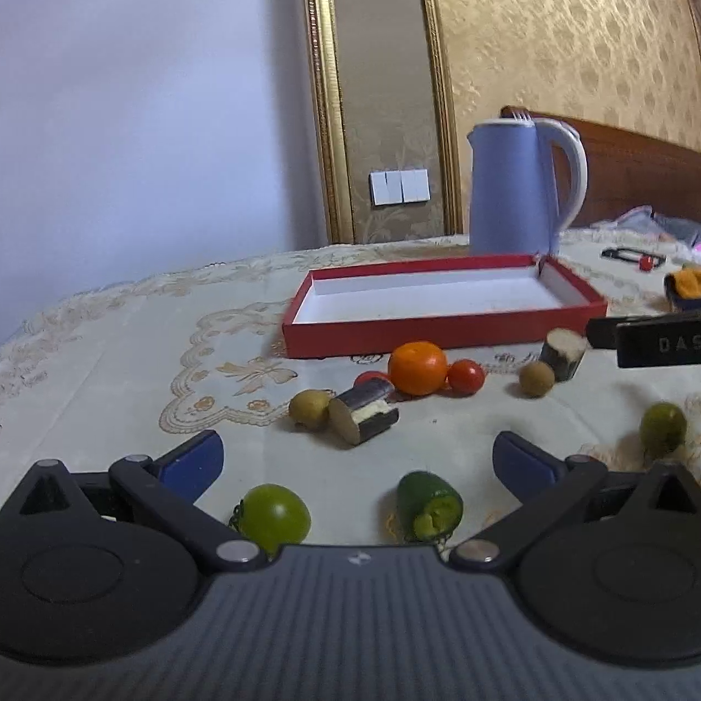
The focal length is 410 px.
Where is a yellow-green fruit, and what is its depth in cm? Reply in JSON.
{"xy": [307, 409], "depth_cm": 26.3}
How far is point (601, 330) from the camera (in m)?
0.208
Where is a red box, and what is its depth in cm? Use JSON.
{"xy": [453, 302], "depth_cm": 46.6}
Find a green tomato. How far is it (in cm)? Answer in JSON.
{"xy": [270, 516], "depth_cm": 17.0}
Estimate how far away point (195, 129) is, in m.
0.913
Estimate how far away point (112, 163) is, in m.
0.857
